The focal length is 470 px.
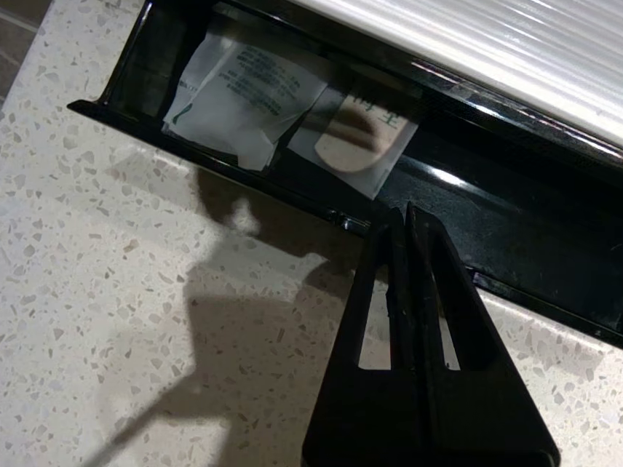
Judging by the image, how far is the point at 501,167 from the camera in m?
0.177

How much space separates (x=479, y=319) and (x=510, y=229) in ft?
0.321

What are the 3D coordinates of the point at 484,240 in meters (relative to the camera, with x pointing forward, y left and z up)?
(0.176, -0.067, -0.003)

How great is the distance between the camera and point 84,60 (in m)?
0.208

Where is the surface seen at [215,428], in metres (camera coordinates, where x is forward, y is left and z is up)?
(0.196, 0.038, -0.079)

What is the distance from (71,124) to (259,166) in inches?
3.48

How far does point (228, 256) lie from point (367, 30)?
0.346 ft

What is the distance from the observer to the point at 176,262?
20.1 centimetres

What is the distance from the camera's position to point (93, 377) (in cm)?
20.1

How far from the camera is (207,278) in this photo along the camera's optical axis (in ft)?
0.654

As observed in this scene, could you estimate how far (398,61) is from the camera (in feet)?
0.431

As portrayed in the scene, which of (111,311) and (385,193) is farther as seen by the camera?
(111,311)

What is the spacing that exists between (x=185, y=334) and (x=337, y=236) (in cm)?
7.4

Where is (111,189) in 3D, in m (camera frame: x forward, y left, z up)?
(0.204, 0.080, 0.018)

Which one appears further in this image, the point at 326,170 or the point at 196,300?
the point at 196,300

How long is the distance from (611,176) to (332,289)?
0.110m

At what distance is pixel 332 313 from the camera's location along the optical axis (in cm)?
19.6

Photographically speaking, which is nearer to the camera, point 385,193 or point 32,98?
point 385,193

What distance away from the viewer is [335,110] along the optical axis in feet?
0.580

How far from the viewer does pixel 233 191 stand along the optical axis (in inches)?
7.87

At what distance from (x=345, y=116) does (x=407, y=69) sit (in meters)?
0.048
